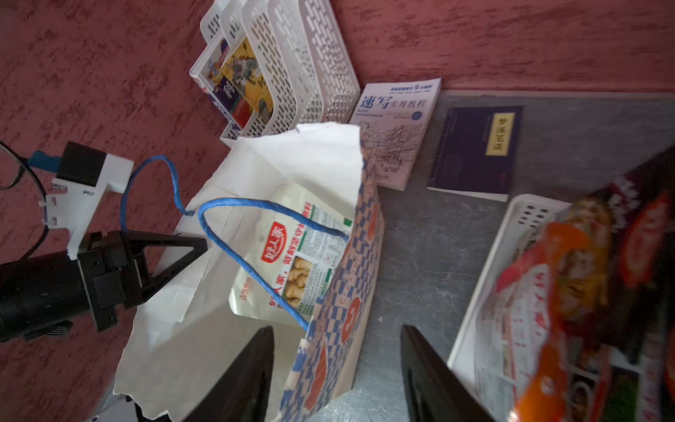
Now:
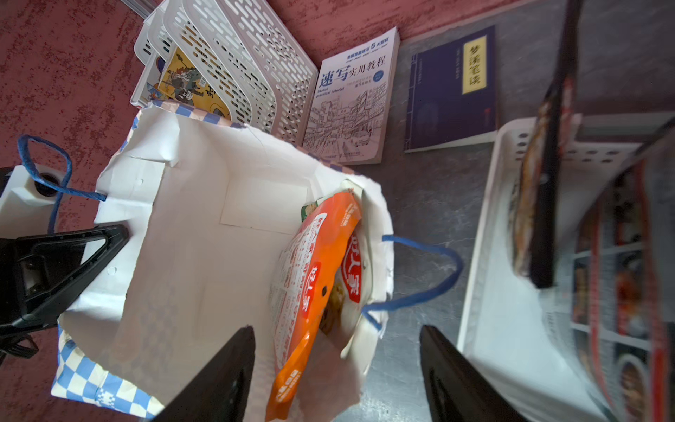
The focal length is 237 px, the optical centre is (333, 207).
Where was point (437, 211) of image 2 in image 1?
[445, 245]
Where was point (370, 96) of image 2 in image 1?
[406, 131]
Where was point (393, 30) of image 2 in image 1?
[438, 80]
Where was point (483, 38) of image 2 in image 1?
[512, 114]
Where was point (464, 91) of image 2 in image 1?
[487, 153]
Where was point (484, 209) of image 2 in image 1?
[490, 258]
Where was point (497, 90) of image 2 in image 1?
[514, 161]
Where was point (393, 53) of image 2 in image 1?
[434, 100]
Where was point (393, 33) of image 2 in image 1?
[437, 83]
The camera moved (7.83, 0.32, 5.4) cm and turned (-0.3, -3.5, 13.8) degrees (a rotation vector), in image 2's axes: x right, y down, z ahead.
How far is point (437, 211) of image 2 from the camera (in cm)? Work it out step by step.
Same point in image 1: (445, 245)
Lens distortion: small
Without the rotation = (445, 245) rotated by (0.3, 3.5, -13.8) degrees = (469, 214)
Disparity in x = 469 - 437 = 32 px
Pixels from centre = 469 - 333 = 136 px
Depth = (focal length * move right - pixels from centre * move ahead) / disparity = (237 * 7.83 - 136 * 5.4) / 32 = (1855.71 - 734.4) / 32 = 1121.31 / 32 = 35.0 cm
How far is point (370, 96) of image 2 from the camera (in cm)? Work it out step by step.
Same point in image 1: (406, 131)
Lens distortion: small, but non-square pixels can throw off triangulation
Depth by eye ~ 46.3 cm
